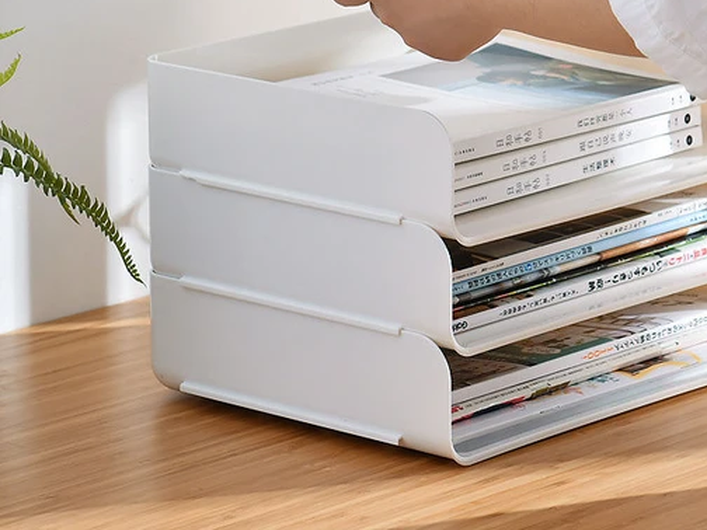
How far away from the viewer does the book in tray at (505, 94) sit?
[A] 3.33 metres [B] 1.76 metres [C] 11.95 metres [D] 6.31 metres
B
In this picture, how far from the camera is the magazine spine at (609, 278)?
[A] 3.28 metres [B] 1.75 metres
B
Estimate depth: point (704, 195).
[A] 4.22 metres [B] 6.40 metres [C] 2.78 metres [D] 1.84 metres
D
Range to point (138, 14)?
[A] 1.09 metres [B] 0.60 metres [C] 3.57 metres [D] 1.97 metres
D
Is point (528, 170) nearer than 4 metres to the camera or not?
[A] Yes [B] No
A
